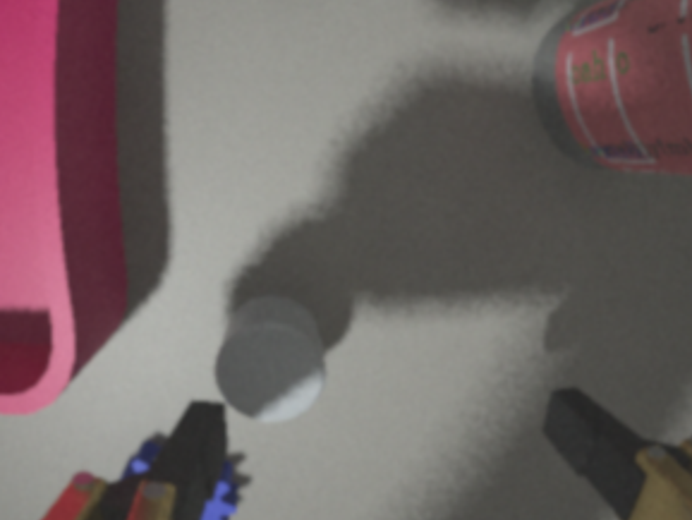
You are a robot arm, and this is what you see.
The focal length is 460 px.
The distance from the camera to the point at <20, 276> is 124 millimeters.
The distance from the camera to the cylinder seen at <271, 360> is 116 millimeters.
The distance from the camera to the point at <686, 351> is 172 millimeters.
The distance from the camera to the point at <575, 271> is 153 millimeters.
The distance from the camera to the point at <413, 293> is 145 millimeters.
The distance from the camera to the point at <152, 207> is 129 millimeters.
